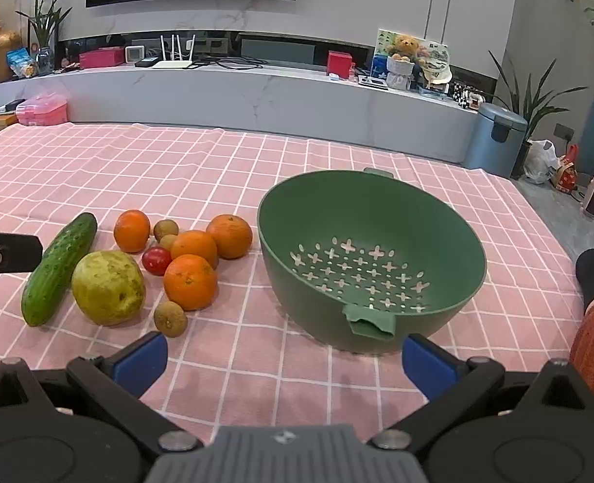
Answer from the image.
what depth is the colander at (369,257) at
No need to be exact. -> 369 millimetres
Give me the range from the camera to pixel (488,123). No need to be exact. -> 1331 millimetres
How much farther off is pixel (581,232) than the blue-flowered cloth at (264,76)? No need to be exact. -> no blue-flowered cloth in this image
